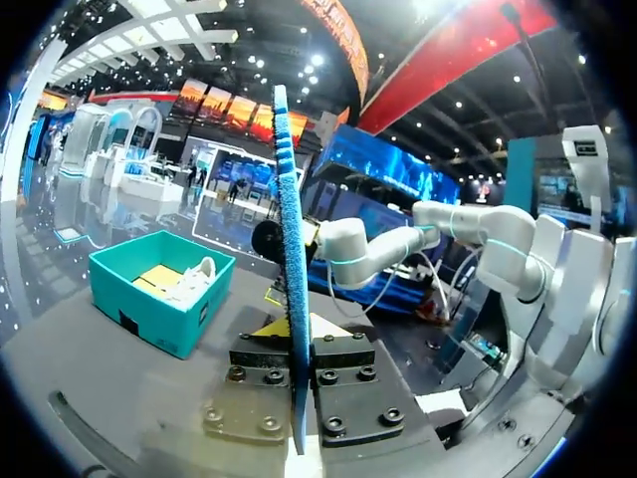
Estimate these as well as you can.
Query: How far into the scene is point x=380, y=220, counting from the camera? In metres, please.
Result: 2.45
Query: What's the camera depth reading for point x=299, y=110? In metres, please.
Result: 5.53
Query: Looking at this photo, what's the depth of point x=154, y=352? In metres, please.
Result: 0.31
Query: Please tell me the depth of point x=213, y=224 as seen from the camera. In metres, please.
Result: 4.63
